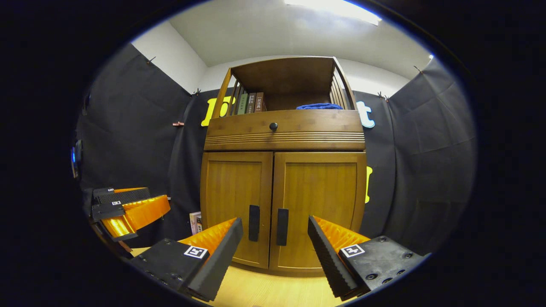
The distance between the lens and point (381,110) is 81.3 cm.
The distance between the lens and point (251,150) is 41.6 cm.
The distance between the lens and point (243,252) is 36.1 cm.
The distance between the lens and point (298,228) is 33.9 cm.
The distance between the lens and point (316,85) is 70.8 cm.
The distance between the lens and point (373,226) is 66.6 cm.
